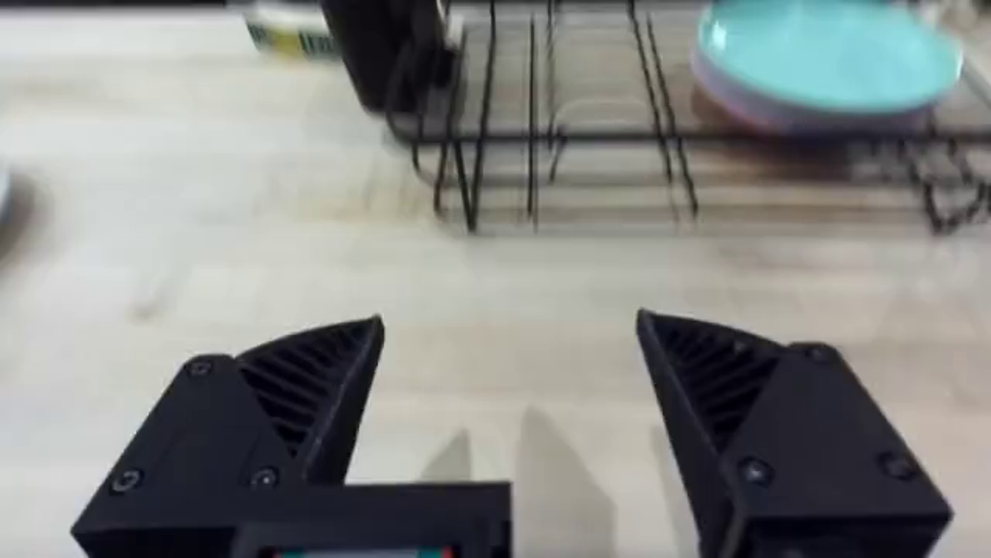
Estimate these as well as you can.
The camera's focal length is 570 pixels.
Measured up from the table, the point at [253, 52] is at 0.0 centimeters.
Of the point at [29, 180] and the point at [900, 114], the point at [29, 180] is lower.
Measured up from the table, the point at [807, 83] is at 4.5 centimeters.
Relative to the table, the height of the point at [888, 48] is 5.2 centimeters.
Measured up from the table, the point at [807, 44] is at 4.5 centimeters.
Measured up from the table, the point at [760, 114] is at 5.0 centimeters.
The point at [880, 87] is 4.9 centimeters above the table.
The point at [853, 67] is 4.5 centimeters above the table.
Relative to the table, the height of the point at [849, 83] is 4.6 centimeters.
